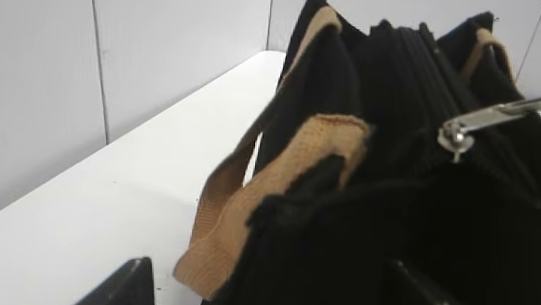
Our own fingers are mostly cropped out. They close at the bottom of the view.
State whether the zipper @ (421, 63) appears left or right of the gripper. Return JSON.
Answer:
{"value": "right"}
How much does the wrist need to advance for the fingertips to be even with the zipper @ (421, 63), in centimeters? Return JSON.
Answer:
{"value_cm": 5.1}
